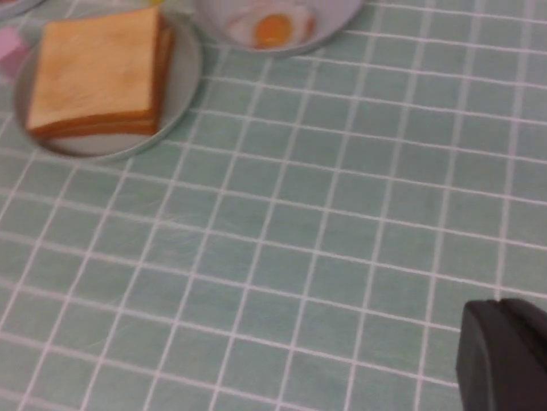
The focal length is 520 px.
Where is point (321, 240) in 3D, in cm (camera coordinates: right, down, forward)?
(4.0, 2.9, 43.2)

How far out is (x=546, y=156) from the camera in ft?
1.442

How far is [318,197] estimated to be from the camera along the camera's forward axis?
45.1 cm

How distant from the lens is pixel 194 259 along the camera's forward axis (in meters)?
0.440

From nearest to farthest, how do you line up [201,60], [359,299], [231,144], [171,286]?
1. [359,299]
2. [171,286]
3. [231,144]
4. [201,60]

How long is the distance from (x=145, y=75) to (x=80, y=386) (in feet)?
0.883

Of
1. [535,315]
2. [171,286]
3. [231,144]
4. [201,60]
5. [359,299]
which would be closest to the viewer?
[535,315]

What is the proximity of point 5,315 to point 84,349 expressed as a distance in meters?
0.080

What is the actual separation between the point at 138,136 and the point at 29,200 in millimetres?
116

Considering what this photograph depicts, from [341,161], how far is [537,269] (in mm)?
183

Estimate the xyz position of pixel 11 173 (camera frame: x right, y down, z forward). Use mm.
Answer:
(-252, -30, 510)

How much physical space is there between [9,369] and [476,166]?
420mm

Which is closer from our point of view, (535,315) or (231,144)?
(535,315)

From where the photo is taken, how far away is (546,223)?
16.21 inches

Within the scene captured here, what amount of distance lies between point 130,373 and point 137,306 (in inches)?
2.11

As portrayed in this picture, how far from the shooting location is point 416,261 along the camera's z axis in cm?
41.2

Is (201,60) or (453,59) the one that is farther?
(201,60)

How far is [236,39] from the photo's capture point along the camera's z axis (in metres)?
0.539

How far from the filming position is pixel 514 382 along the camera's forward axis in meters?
0.083

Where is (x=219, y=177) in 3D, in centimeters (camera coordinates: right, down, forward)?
(-5.0, -2.5, 47.5)

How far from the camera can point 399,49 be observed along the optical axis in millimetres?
516

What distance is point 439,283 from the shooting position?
0.401 m

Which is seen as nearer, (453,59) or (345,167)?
(345,167)
